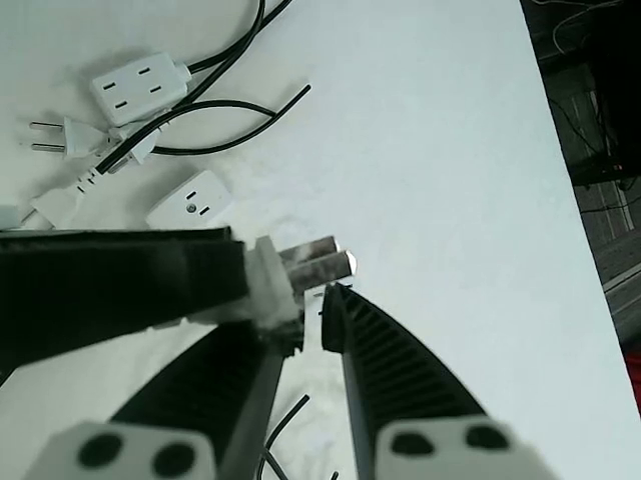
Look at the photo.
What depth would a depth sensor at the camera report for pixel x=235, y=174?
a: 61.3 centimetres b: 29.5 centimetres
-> b
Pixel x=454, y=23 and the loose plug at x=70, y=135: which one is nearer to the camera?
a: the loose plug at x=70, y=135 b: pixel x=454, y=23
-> a
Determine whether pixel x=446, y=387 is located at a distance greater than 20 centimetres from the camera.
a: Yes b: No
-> b
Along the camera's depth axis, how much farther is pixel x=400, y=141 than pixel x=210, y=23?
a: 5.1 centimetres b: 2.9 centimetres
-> a
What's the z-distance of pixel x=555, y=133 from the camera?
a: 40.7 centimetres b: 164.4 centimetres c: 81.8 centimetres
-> a
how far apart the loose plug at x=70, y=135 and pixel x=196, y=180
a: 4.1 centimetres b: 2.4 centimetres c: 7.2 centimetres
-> c
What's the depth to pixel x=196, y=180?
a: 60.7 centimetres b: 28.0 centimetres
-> b
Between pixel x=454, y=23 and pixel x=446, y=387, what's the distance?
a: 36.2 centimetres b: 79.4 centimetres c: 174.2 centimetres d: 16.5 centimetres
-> a
